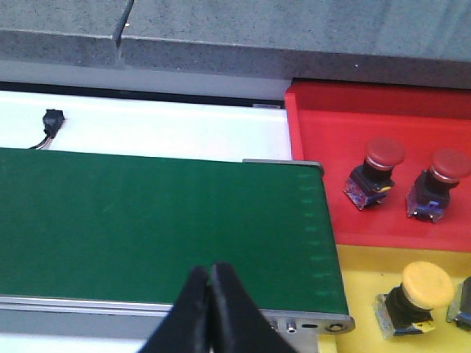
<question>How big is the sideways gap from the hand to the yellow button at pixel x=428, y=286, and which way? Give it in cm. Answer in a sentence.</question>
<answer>The lateral offset of the yellow button at pixel x=428, y=286 from the gripper fingertips is 16.0 centimeters right.</answer>
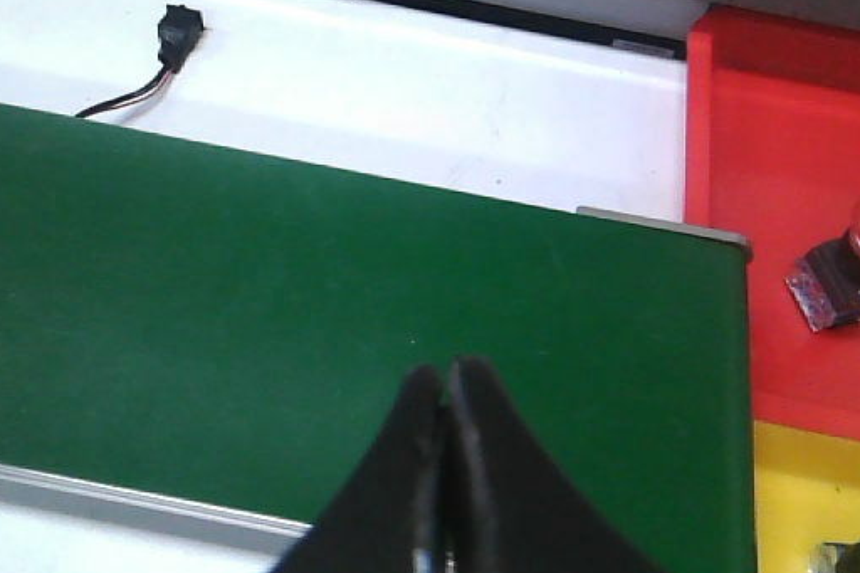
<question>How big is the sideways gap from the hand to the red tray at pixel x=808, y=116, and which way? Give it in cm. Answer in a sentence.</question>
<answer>The lateral offset of the red tray at pixel x=808, y=116 from the gripper fingertips is 21.6 centimeters right.</answer>
